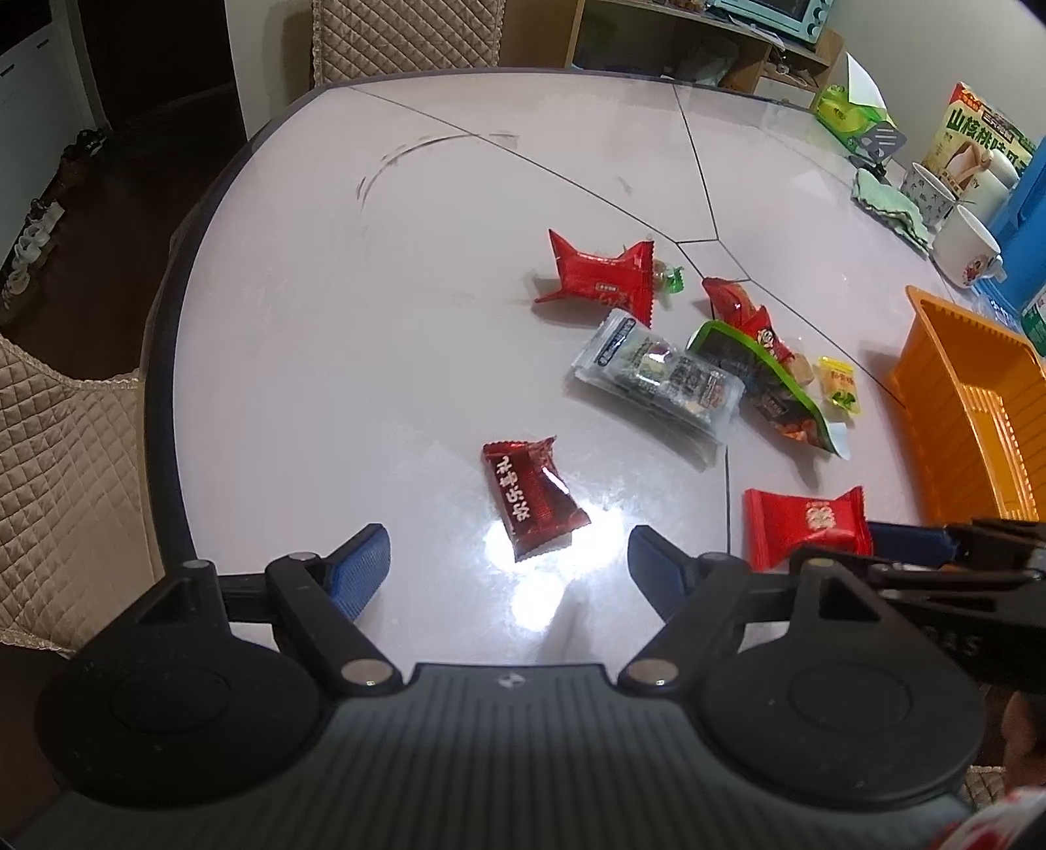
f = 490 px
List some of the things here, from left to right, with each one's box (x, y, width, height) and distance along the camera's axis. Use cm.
- beige quilted chair: [312, 0, 193, 85], 77.8 cm
- dark red snack packet: [482, 437, 108, 123], 20.2 cm
- red candy wrapper: [535, 230, 119, 97], 25.8 cm
- clear plastic snack packet: [573, 309, 171, 134], 23.7 cm
- green snack packet: [687, 320, 164, 140], 23.7 cm
- dark red snack packet: [702, 278, 54, 52], 27.7 cm
- red candy wrapper: [702, 278, 92, 86], 27.7 cm
- dark red snack packet: [738, 306, 56, 58], 25.6 cm
- red candy wrapper: [744, 486, 129, 85], 20.1 cm
- yellow candy packet: [818, 356, 42, 59], 26.6 cm
- green cloth: [852, 168, 79, 88], 43.1 cm

